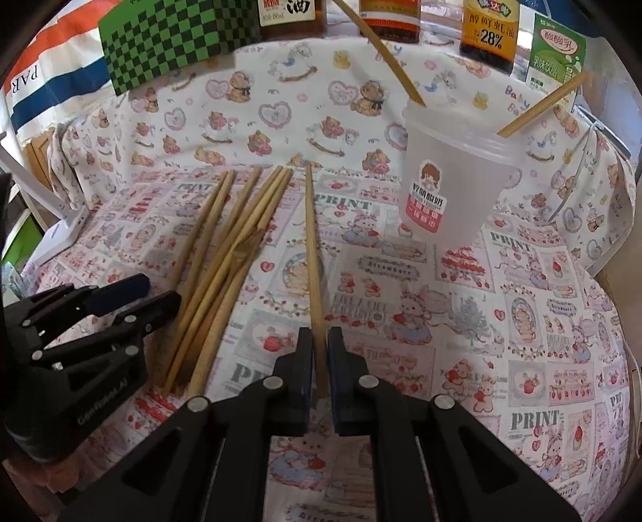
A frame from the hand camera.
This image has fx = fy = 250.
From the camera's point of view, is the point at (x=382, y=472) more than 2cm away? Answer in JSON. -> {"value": true}
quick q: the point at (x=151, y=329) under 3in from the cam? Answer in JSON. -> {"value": false}
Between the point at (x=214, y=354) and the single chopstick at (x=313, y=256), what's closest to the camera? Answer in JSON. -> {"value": "point at (x=214, y=354)"}
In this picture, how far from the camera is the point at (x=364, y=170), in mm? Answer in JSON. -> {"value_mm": 251}
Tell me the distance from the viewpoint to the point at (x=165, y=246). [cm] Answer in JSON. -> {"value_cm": 19.2}
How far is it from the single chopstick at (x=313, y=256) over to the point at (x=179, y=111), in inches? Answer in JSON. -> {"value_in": 9.7}
